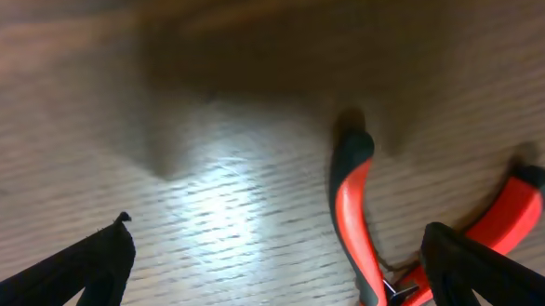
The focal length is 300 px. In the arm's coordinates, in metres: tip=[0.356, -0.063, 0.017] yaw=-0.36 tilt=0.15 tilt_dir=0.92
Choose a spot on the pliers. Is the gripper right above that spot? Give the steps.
Pliers: at (505, 223)
Where the gripper would land: (271, 203)
Gap right in the picture ~ 0.093 m
Gap up in the picture ~ -0.006 m
Picture right, in the arm's axes = (cos(yaw), sin(yaw)) = (cos(-0.36), sin(-0.36)) = (0.936, -0.352)
Picture up, in the arm's axes = (-sin(yaw), cos(yaw)) = (0.352, 0.936)
Move = gap right * picture right + gap up * picture up = 0.093 * (0.936, -0.352) + (-0.006) * (0.352, 0.936) = (0.085, -0.038) m
New position = tip + move = (0.356, -0.063) + (0.085, -0.038) = (0.441, -0.101) m
Distance to move = sqrt(0.085**2 + (-0.038)**2) = 0.093 m
Lined up (within 0.02 m)? 0.093 >= 0.02, so no
